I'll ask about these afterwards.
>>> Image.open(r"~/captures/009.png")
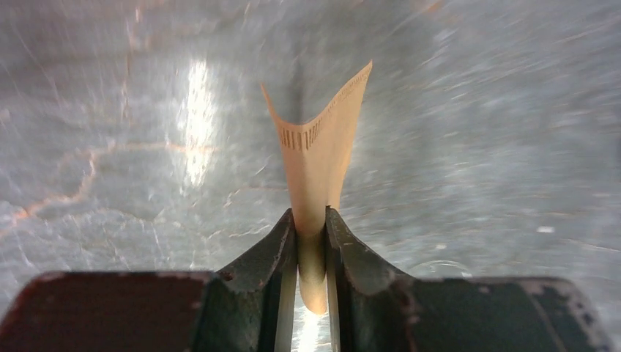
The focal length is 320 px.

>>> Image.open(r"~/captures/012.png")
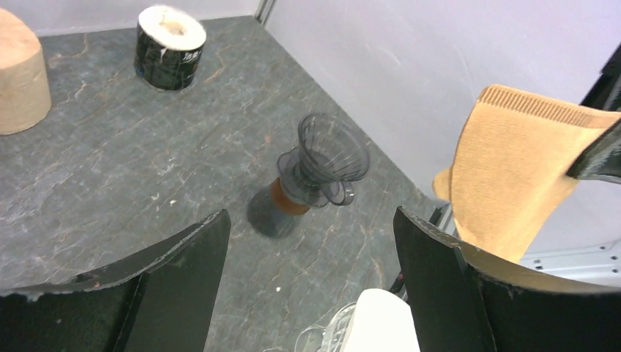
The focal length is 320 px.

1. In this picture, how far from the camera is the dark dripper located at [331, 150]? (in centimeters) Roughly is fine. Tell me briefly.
43 cm, roughly.
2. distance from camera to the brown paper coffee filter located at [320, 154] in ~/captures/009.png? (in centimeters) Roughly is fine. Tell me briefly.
Estimated at 10 cm.
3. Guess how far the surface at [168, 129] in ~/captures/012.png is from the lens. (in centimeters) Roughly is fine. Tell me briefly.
Approximately 53 cm.
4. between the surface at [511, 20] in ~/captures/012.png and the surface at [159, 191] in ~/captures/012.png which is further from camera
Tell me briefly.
That would be the surface at [511, 20] in ~/captures/012.png.
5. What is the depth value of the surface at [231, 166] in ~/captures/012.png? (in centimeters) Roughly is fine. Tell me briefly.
It's 55 cm away.
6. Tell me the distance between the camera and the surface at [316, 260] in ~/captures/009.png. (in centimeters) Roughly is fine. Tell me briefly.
It's roughly 12 cm from the lens.
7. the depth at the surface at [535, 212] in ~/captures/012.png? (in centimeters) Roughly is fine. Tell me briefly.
About 16 cm.
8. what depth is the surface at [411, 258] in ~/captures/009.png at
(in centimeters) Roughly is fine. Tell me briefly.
27 cm, roughly.
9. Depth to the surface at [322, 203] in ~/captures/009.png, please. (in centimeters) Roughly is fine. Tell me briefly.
Approximately 11 cm.
